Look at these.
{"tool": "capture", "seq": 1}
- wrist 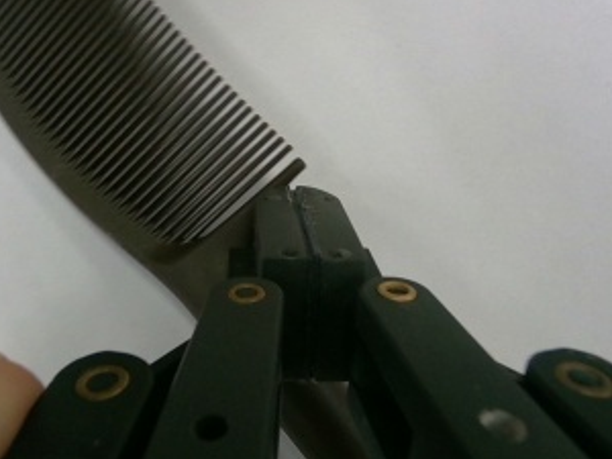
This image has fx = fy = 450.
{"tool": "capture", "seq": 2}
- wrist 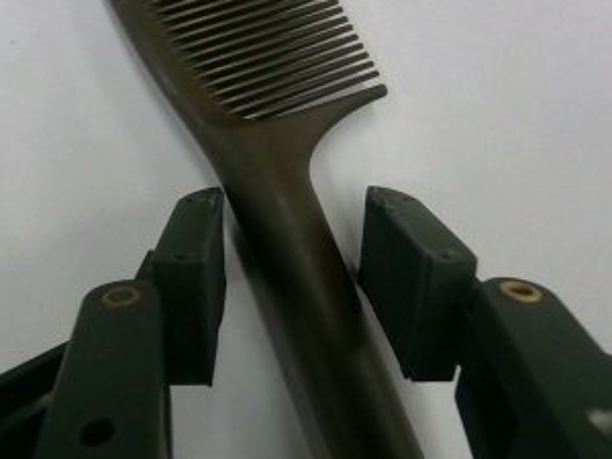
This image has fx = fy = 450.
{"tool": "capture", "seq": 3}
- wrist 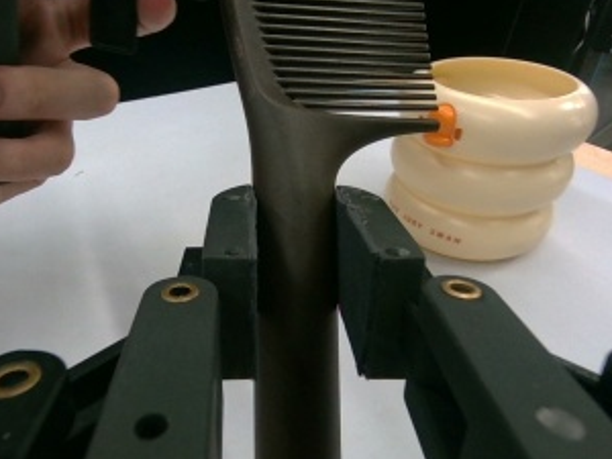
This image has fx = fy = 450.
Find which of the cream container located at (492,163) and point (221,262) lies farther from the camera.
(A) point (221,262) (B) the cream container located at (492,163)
(B) the cream container located at (492,163)
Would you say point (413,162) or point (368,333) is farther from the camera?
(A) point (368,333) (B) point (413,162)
(B) point (413,162)
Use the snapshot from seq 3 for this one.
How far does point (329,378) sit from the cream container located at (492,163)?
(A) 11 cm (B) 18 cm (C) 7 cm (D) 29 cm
(B) 18 cm
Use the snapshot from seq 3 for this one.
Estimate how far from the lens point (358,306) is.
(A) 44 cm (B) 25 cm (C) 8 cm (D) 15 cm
(C) 8 cm
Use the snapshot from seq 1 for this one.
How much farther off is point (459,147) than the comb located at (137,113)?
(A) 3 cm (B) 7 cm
(A) 3 cm
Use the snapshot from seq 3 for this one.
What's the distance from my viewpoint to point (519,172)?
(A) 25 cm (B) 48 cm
(A) 25 cm
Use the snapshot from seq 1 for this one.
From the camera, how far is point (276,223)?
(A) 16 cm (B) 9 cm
(B) 9 cm
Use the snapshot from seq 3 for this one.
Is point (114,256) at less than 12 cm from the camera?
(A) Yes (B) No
(B) No
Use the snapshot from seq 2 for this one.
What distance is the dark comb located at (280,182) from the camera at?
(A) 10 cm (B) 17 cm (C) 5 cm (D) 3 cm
(A) 10 cm
